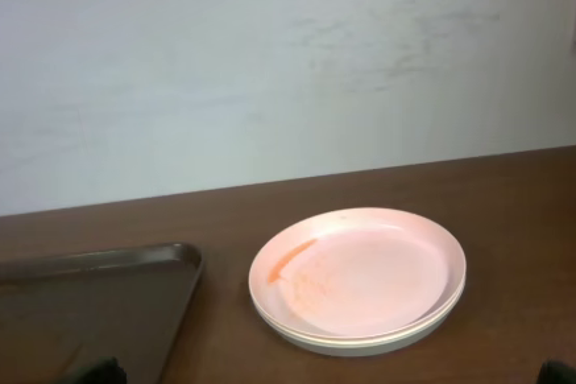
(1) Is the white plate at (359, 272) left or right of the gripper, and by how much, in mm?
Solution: right 28 mm
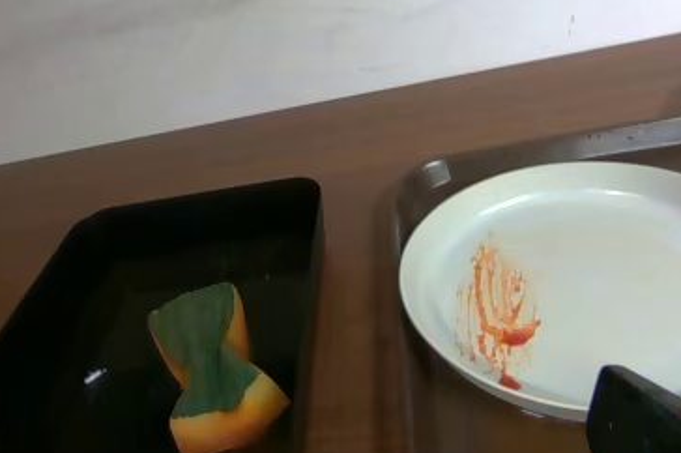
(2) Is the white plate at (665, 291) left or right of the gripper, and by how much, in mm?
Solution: right 187 mm
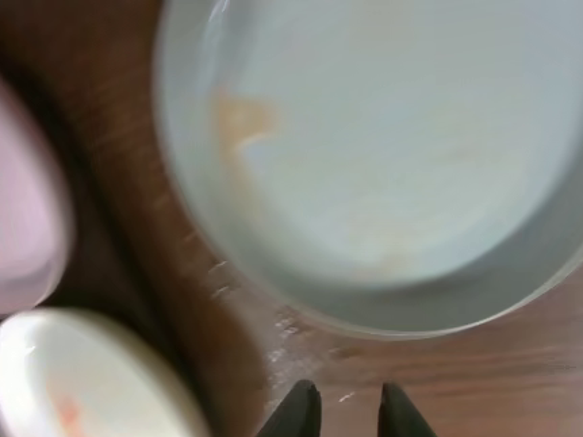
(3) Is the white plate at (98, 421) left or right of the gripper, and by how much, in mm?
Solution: left 181 mm
